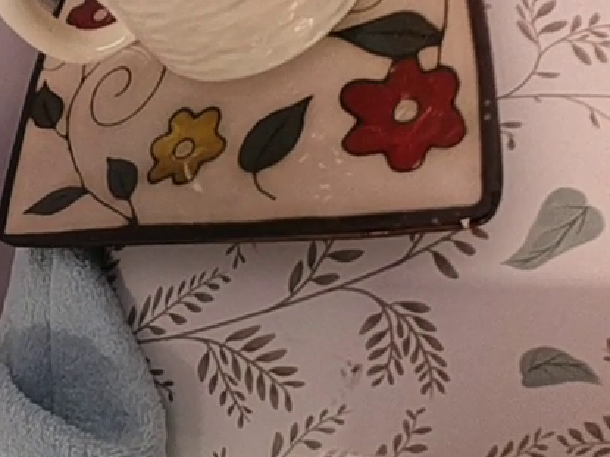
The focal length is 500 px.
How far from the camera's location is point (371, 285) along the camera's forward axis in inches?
5.88

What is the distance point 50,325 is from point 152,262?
2.18 inches

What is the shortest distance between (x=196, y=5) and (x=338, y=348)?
0.11 metres

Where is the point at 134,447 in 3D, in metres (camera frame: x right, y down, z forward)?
(-0.050, 0.066, 0.134)

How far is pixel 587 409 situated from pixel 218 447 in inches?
4.50

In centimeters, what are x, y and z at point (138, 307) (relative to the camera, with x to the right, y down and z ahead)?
(-6.3, 3.0, 18.1)

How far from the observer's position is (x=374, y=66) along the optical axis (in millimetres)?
158

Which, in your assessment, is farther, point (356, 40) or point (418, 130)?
point (356, 40)

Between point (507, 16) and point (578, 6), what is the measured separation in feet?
0.09

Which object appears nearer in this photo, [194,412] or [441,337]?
[441,337]

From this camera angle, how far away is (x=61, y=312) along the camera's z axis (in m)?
0.18

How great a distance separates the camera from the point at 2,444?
144mm

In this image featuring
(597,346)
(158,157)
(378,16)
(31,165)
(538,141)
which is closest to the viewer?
(597,346)

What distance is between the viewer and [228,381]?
158 millimetres

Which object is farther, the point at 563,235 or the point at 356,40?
the point at 356,40

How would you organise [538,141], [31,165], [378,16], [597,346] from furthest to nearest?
[31,165] → [378,16] → [538,141] → [597,346]

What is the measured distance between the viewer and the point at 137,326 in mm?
179

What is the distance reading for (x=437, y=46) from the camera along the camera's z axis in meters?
0.14

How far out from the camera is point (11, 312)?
8.69 inches

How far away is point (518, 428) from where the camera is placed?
12.1 cm

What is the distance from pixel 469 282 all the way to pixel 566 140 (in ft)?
0.17

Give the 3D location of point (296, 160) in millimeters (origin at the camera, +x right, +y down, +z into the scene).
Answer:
(-3, -21, 157)

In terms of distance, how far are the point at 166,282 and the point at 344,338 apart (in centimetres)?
7.1
